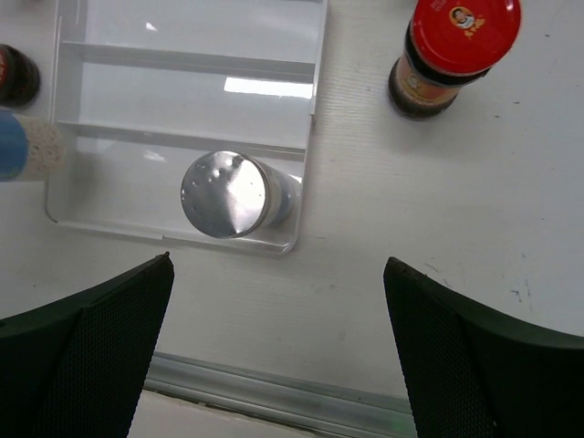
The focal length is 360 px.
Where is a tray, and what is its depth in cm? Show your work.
Pixel: (162, 84)
Edge pixels: (51, 110), (310, 127)
Apparent span = √((310 - 51)² + (127 - 110)²) = 260 px
Physical span ≈ 26.9 cm
Distance from the camera = focal length · physical span / apparent span = 360 · 26.9 / 260 = 37.2 cm
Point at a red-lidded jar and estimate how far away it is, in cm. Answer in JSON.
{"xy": [457, 38], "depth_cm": 22.6}
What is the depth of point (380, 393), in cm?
37.7
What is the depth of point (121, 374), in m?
0.107
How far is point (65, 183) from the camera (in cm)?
39.1
